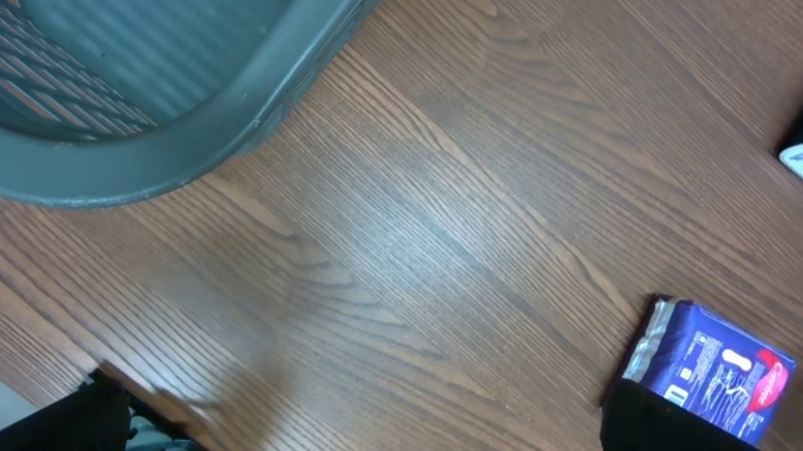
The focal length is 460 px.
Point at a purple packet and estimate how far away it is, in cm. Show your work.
Pixel: (698, 360)
Endpoints: (642, 331), (776, 401)
Apparent size = sqrt((776 - 642)^2 + (401 - 331)^2) = 151 px
Real size: about 14.7 cm
Distance from the camera = focal length * real size / apparent size = 460 * 14.7 / 151 = 44.8 cm
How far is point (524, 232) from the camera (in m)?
0.437
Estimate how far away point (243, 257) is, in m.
0.411
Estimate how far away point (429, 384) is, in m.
0.435
